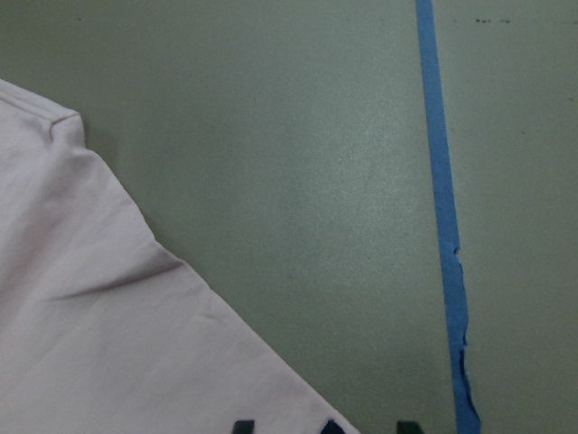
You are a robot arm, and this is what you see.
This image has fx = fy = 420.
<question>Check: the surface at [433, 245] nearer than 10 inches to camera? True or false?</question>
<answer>true</answer>
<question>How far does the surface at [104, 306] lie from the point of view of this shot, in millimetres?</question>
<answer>about 192 millimetres</answer>
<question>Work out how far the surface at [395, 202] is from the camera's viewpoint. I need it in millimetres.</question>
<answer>about 211 millimetres</answer>
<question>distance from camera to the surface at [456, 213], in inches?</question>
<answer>about 8.2 inches</answer>
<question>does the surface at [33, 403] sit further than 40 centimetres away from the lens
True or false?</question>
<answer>false</answer>
